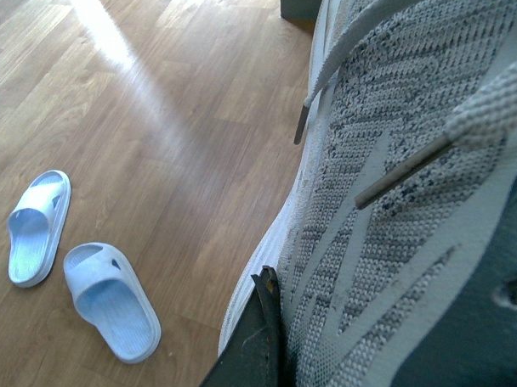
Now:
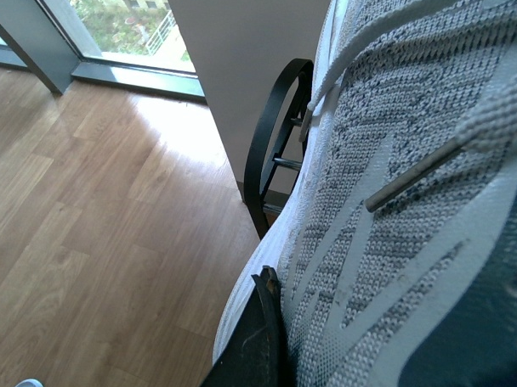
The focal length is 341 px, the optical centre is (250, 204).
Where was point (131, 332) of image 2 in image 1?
hidden
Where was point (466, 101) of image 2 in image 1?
moved
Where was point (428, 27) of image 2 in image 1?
moved
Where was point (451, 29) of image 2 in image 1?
moved
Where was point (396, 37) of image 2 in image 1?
moved
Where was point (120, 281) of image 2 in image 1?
hidden
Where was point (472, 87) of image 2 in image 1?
moved
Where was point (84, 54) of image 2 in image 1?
hidden
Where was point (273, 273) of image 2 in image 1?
on the gripper
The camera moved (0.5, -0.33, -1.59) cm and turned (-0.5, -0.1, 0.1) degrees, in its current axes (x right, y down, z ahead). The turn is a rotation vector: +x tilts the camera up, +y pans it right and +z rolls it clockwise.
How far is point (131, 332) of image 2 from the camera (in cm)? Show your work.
Match in image 1: hidden, so can't triangulate
Depth ≈ 82.6 cm
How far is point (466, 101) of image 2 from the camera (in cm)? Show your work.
Match in image 1: it moved, so can't triangulate
Depth ≈ 6.7 cm
